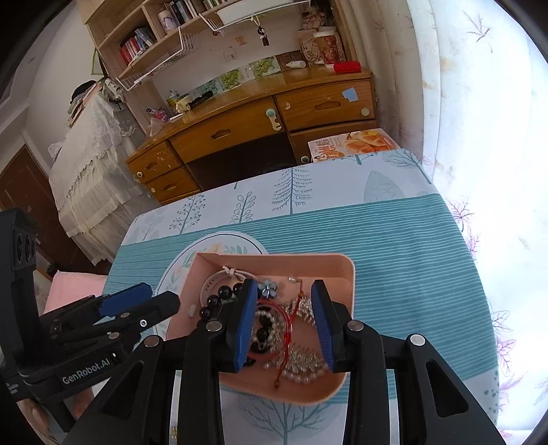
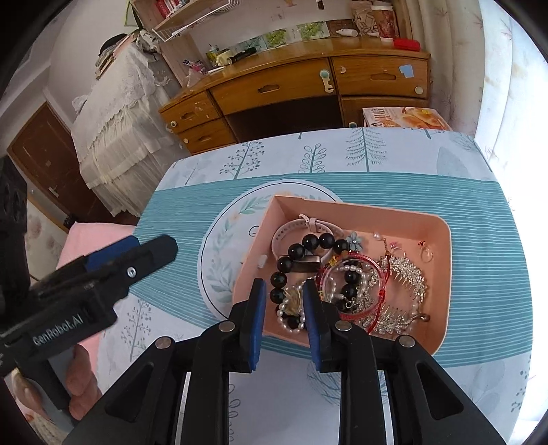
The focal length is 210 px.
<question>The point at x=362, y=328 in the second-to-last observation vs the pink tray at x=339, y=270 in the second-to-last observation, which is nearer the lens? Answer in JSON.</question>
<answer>{"value": "point at x=362, y=328 in the second-to-last observation"}</answer>
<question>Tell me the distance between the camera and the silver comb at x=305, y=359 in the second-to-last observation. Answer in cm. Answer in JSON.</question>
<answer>{"value_cm": 16.1}</answer>
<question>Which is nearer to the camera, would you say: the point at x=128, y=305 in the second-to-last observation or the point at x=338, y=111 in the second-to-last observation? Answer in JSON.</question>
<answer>{"value": "point at x=128, y=305 in the second-to-last observation"}</answer>
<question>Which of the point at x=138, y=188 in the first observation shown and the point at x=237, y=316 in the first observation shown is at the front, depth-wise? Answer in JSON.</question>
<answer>{"value": "point at x=237, y=316 in the first observation shown"}</answer>
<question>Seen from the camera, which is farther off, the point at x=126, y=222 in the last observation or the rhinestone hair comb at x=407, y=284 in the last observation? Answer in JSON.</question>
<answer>{"value": "point at x=126, y=222 in the last observation"}</answer>
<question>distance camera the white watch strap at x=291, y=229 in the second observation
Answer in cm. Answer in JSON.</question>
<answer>{"value_cm": 23.3}</answer>
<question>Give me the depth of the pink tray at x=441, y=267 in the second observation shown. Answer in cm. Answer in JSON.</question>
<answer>{"value_cm": 14.1}</answer>
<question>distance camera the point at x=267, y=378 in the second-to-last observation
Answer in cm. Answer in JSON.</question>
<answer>{"value_cm": 16.5}</answer>
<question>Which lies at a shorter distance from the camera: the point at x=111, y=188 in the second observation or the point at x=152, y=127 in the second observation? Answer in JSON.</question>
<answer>{"value": "point at x=152, y=127 in the second observation"}</answer>
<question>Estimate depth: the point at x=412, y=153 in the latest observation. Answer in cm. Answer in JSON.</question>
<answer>{"value_cm": 24.6}</answer>
